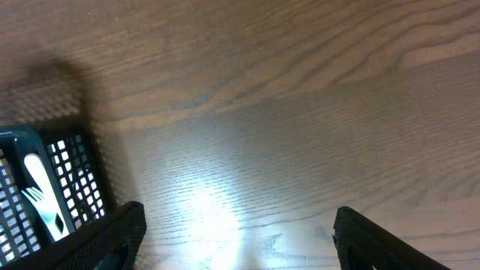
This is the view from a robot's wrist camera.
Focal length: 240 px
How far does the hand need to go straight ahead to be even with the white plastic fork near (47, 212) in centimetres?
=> 17.8 cm
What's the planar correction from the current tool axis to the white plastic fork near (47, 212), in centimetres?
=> left 25.8 cm; down 16.0 cm
